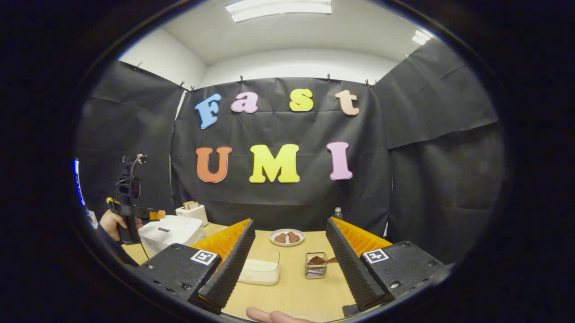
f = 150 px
Out of the chopstick holder at <315, 268> and pixel <398, 93>, the one further from the camera is pixel <398, 93>.
From where the picture was taken, pixel <311, 135> is about 1024 mm away.
The image puts pixel <378, 93> at a depth of 981 mm.
In this image, the depth of pixel <295, 107> is roughly 1036 mm.
